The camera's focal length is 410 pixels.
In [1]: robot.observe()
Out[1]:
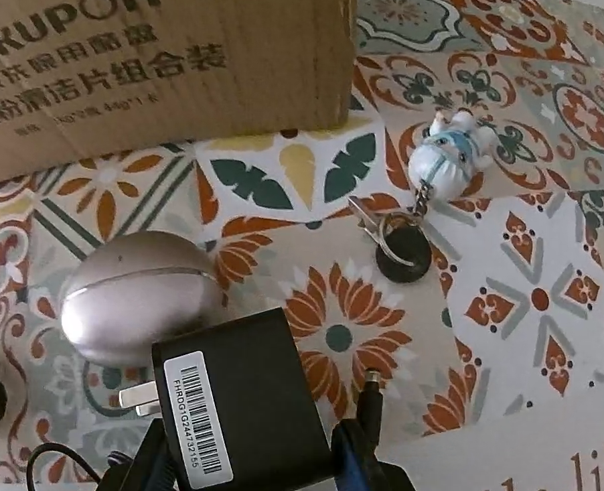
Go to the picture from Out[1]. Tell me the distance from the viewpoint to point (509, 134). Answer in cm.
19.4
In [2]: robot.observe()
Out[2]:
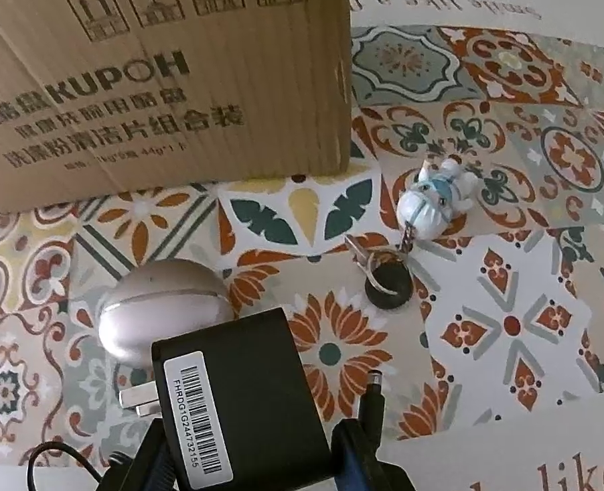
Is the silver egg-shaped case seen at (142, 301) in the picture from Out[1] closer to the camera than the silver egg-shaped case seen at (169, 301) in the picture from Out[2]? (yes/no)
Yes
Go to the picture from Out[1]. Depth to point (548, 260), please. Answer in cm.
16.4
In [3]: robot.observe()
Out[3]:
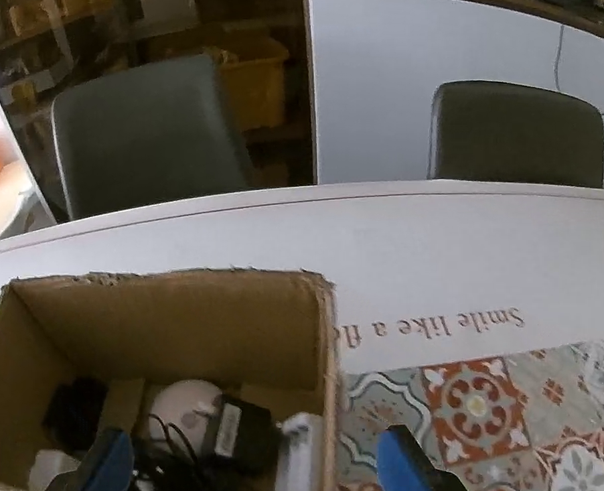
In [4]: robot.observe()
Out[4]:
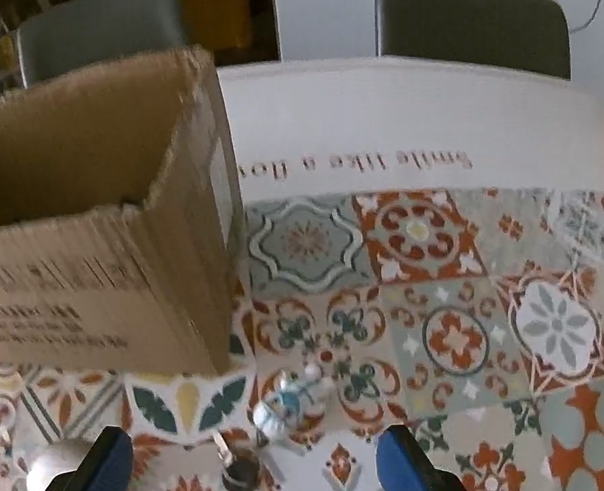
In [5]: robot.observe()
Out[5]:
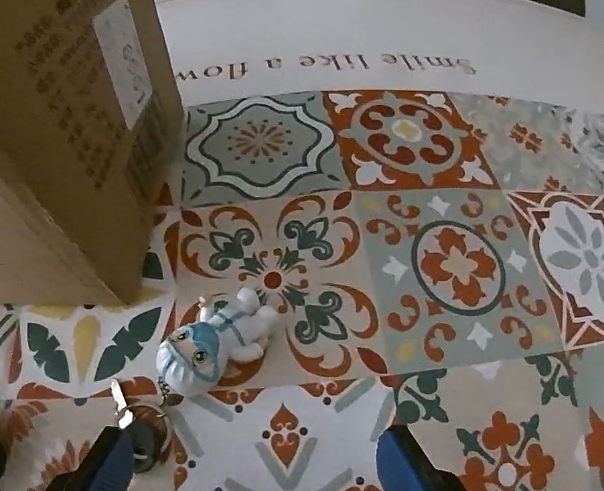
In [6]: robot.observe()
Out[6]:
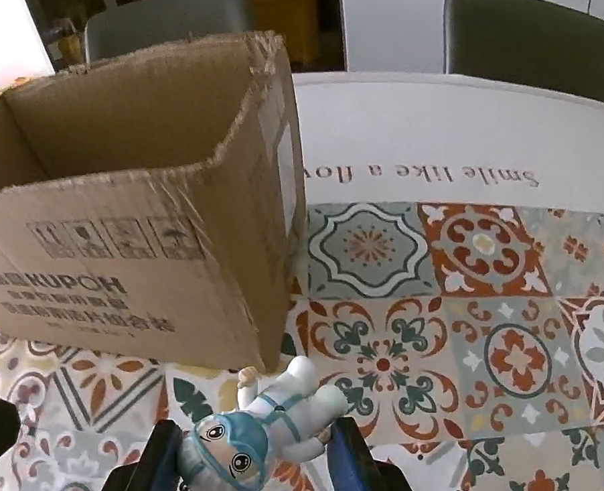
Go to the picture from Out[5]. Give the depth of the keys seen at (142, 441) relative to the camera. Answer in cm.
13.9
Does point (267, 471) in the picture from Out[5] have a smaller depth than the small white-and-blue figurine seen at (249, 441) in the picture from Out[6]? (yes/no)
No
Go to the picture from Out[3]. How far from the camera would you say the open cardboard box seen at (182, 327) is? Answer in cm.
28.1
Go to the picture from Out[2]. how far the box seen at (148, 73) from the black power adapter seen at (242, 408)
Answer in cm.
13.3
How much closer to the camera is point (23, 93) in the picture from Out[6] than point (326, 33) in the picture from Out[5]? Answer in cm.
8.0
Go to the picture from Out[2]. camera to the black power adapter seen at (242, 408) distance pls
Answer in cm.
9.7
